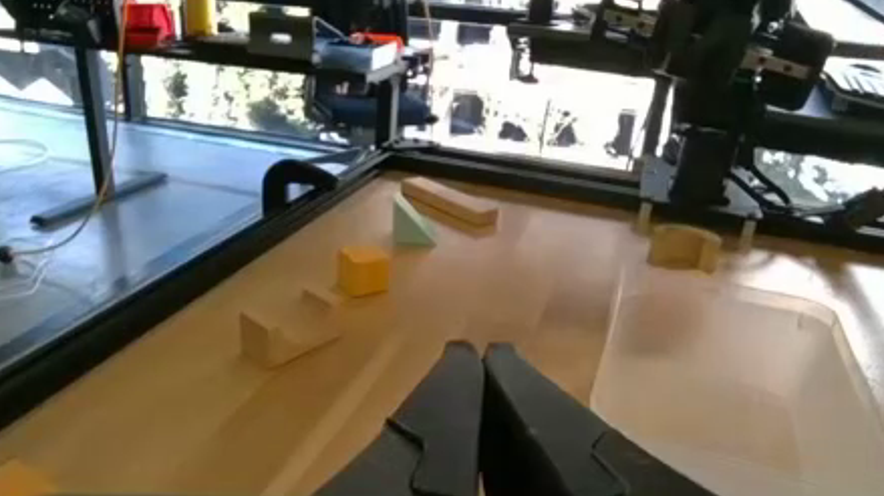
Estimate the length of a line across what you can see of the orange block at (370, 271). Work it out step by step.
True span ≈ 4.0 cm
Opposite edges: (339, 271), (389, 271)
Span in pixels = 389 - 339 = 50 px
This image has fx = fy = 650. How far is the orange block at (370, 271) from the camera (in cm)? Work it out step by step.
Distance = focal length * true span / span in pixels = 650 * 4.0 / 50 = 52.0 cm
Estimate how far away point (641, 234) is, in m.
0.699
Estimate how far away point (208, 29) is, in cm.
237.1
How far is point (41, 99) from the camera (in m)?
3.755
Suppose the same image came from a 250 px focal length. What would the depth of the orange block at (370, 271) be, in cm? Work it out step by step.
Distance = focal length * true span / span in pixels = 250 * 4.0 / 50 = 20.0 cm
